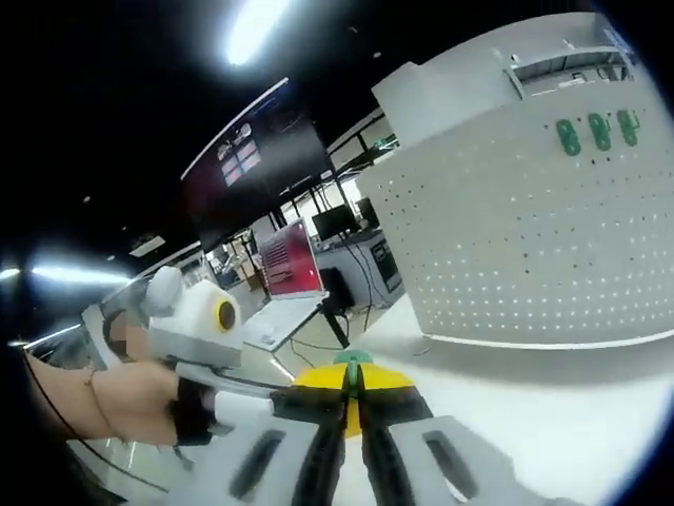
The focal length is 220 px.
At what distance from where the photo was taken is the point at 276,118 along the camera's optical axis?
521mm

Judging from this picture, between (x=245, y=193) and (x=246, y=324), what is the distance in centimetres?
47.3

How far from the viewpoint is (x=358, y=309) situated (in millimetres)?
2803

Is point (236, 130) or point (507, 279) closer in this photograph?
point (507, 279)

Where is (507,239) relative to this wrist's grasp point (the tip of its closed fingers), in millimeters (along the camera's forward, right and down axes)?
(125, 205, -82)

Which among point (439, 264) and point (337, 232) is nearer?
point (439, 264)

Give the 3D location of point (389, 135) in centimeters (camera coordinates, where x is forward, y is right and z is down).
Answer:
(351.2, 68.9, -220.6)

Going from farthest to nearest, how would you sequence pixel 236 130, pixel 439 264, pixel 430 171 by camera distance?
pixel 236 130
pixel 439 264
pixel 430 171

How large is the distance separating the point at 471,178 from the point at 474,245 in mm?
98

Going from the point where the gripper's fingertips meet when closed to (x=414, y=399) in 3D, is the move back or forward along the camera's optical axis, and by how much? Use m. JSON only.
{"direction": "back", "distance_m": 0.061}

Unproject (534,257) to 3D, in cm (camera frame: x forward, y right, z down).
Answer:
(22.9, 25.1, -0.2)

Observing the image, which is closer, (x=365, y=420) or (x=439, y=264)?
(x=365, y=420)

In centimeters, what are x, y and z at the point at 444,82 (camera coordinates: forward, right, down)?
(189.9, 114.9, -214.7)

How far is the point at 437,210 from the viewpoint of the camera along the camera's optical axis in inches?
12.44

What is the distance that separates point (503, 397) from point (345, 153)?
4801mm

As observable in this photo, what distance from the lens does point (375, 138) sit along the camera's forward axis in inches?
146.34

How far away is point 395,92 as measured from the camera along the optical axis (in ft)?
7.576

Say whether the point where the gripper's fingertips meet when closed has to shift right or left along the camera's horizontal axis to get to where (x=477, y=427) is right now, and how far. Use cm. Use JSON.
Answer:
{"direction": "right", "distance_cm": 16.4}

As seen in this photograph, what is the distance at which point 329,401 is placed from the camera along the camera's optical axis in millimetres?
68

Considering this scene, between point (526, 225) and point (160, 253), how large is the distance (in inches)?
277.12

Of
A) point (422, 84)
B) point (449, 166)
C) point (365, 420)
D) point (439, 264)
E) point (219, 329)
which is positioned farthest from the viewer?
point (422, 84)

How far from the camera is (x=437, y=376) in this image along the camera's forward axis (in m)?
0.340

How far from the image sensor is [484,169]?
234mm

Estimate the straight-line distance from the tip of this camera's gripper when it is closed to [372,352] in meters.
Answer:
0.409

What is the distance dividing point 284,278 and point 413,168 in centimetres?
62.3

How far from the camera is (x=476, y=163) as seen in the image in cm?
23.9

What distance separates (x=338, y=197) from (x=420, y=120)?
3.048m
